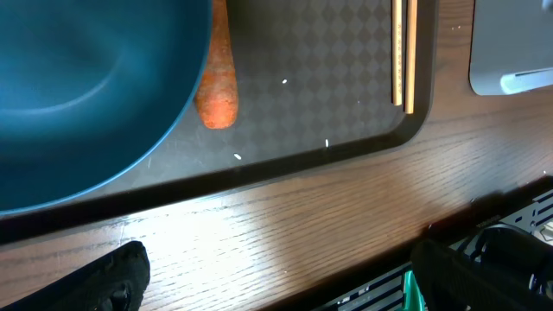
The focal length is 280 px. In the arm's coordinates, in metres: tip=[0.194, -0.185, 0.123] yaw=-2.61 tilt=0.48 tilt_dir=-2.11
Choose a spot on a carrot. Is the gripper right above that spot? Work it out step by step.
Carrot: pixel (218, 91)
Going straight down, the gripper lands at: (204, 164)
Error right in the image ≈ 0.005 m
Error up in the image ≈ 0.054 m
Image right, in the arm's axes = (cos(yaw), sin(yaw)) = (cos(-2.61), sin(-2.61)) = (-0.862, -0.507)
Image up, in the arm's axes = (-sin(yaw), cos(yaw)) = (0.507, -0.862)
Move = error right × image right + error up × image up = 0.005 × (-0.862, -0.507) + 0.054 × (0.507, -0.862) = (0.023, -0.049) m
Target = tip + move = (0.194, -0.185) + (0.023, -0.049) = (0.217, -0.234) m
Distance to move = √(0.023² + (-0.049)²) = 0.054 m
Lined up (within 0.02 m)? 0.054 ≥ 0.02, so no
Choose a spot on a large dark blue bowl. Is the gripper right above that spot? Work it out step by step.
Large dark blue bowl: pixel (102, 57)
Going straight down, the gripper lands at: (204, 164)
Error right in the image ≈ -0.059 m
Error up in the image ≈ 0.073 m
Image right, in the arm's axes = (cos(yaw), sin(yaw)) = (cos(-2.61), sin(-2.61)) = (-0.862, -0.507)
Image up, in the arm's axes = (-sin(yaw), cos(yaw)) = (0.507, -0.862)
Move = error right × image right + error up × image up = -0.059 × (-0.862, -0.507) + 0.073 × (0.507, -0.862) = (0.088, -0.033) m
Target = tip + move = (0.194, -0.185) + (0.088, -0.033) = (0.282, -0.218) m
Distance to move = √(0.088² + (-0.033)²) = 0.094 m
Lined up (within 0.02 m)? 0.094 ≥ 0.02, so no
